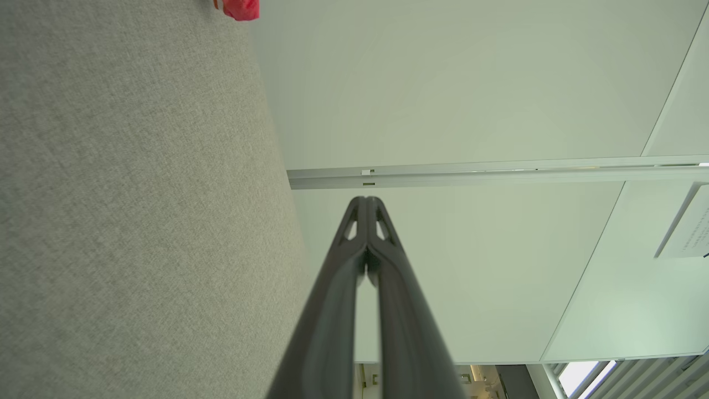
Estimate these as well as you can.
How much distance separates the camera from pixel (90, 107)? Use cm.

13.2 cm.

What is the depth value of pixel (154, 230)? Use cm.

17.1 cm or so.

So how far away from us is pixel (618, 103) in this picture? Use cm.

That's 56.7 cm.

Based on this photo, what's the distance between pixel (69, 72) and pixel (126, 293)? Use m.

That's roughly 0.121 m.

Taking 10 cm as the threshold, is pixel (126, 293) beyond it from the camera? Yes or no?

Yes.

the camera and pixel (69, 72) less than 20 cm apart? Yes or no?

Yes.

